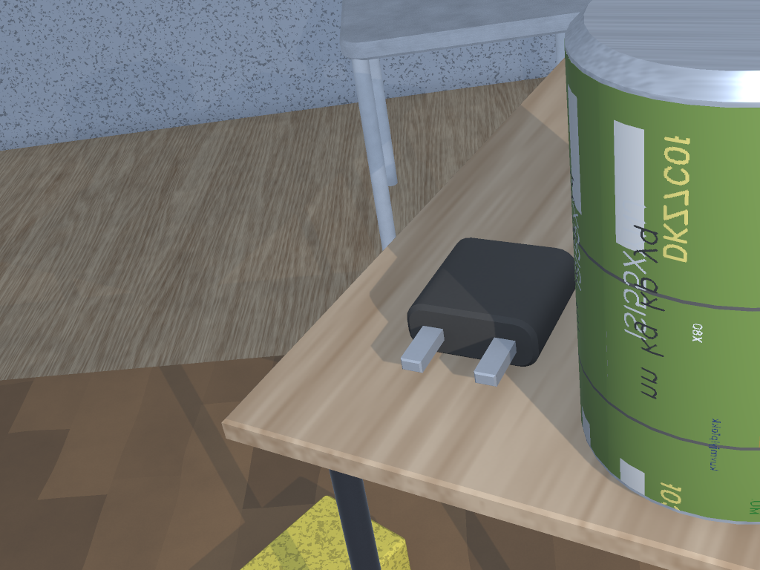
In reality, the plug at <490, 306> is 0.041 metres wide.
